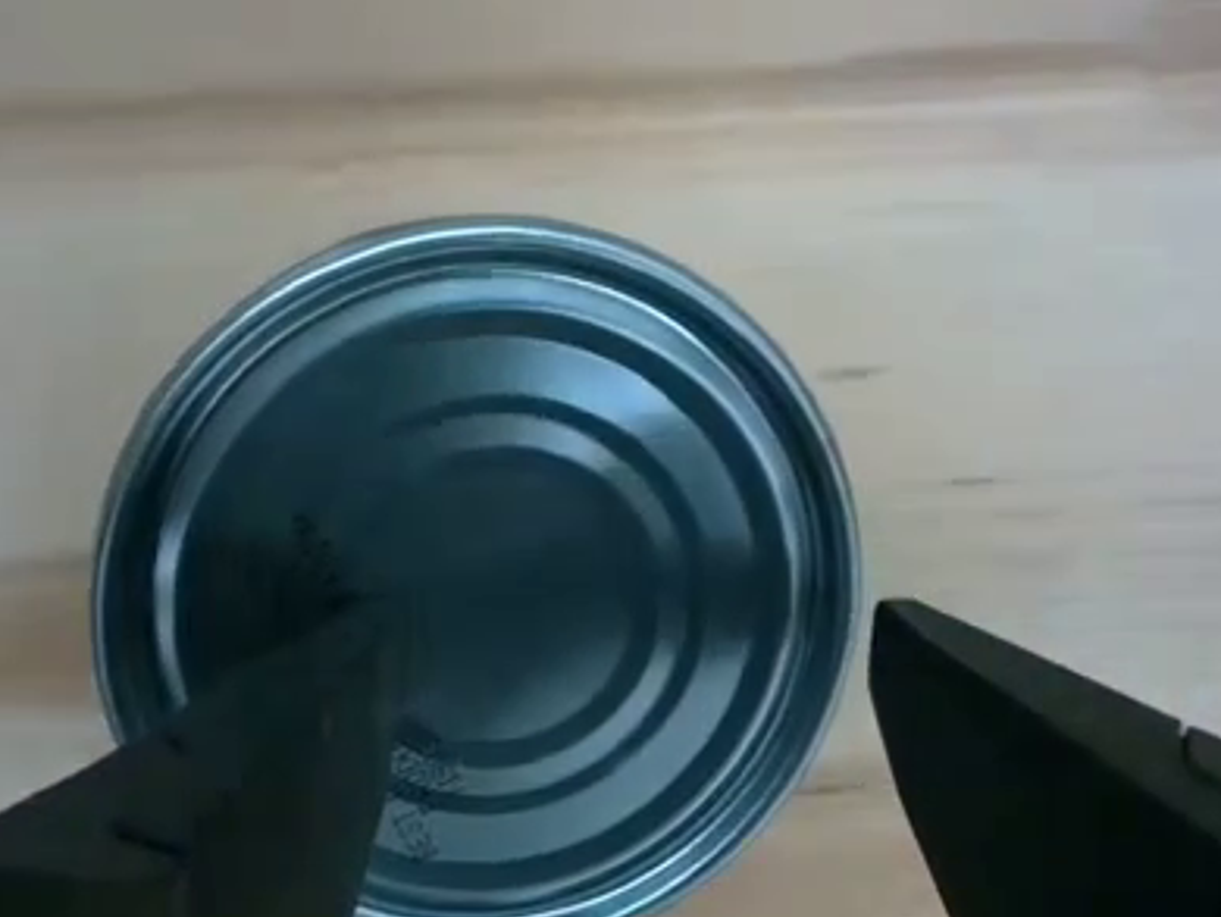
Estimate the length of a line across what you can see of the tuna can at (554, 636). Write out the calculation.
True size ≈ 9.4 cm
Endpoints: (213, 327), (763, 826)
Size in the image = √((763 - 213)² + (826 - 327)²) = 743 px
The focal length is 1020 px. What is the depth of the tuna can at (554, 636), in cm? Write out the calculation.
Depth = focal length × true size / size in the image = 1020 × 9.4 / 743 = 12.9 cm
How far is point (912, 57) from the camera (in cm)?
13.3
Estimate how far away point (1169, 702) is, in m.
0.162
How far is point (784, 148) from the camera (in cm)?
13.3
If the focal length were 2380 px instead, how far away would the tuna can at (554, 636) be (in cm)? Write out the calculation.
Depth = focal length × true size / size in the image = 2380 × 9.4 / 743 = 30.1 cm
